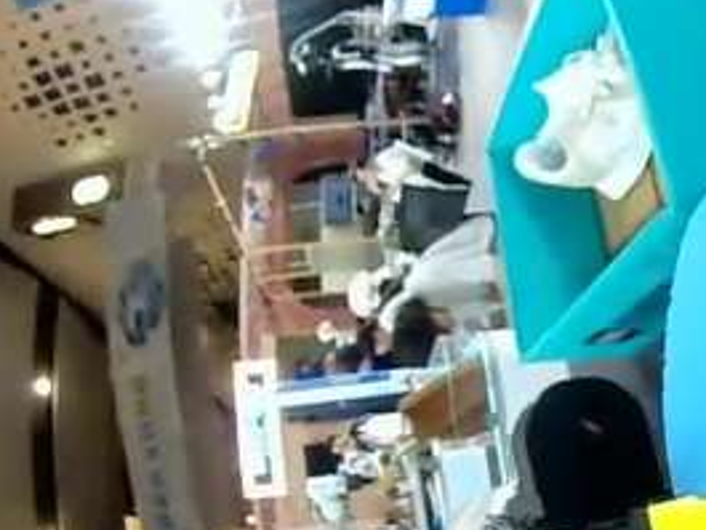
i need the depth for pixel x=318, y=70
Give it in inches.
247.7
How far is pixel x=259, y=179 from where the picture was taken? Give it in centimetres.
682.2
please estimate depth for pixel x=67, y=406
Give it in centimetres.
609.5
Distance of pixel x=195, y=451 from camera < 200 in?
No.
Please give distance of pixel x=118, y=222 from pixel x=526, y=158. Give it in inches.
265.0
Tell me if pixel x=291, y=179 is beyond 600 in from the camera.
No.
